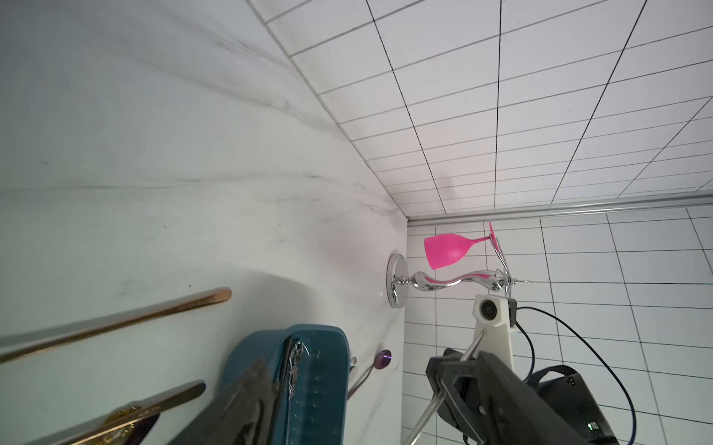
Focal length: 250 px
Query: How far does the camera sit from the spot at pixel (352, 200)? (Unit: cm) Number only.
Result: 55.5
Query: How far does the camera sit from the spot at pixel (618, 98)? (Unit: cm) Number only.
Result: 41.7
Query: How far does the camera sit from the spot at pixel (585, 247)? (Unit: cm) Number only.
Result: 70.4
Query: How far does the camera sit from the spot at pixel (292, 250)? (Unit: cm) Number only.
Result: 36.6
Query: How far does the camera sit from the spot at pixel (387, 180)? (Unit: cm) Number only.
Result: 69.6
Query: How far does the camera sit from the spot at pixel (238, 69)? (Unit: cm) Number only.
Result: 29.8
